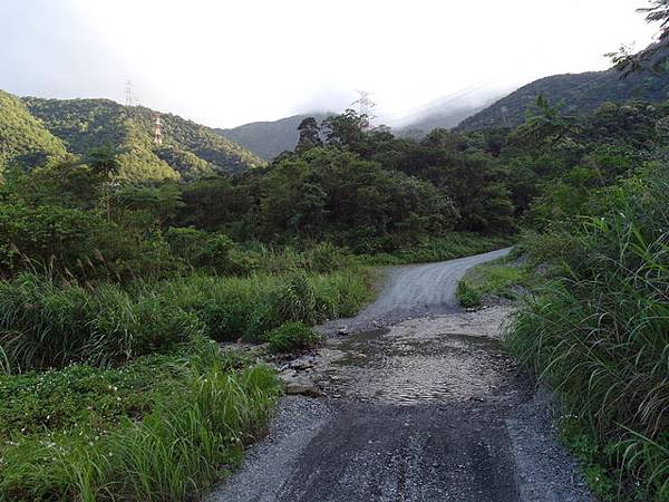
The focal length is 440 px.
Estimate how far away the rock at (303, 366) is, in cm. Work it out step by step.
Endpoints: (289, 365), (313, 365)
True size: about 33.1 cm
Size in pixels = 313 - 289 = 24 px
Depth = focal length * true size / size in pixels = 440 * 33.1 / 24 = 606.8 cm
